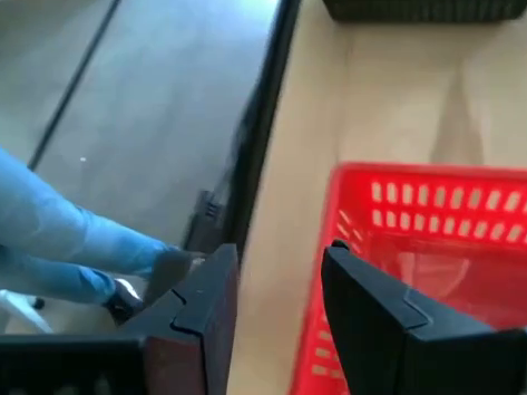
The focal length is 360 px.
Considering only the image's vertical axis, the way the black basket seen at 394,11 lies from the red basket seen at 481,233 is up.
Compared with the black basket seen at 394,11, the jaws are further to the left in the image.
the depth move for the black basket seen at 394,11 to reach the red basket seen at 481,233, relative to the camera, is closer
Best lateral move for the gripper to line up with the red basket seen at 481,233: right.
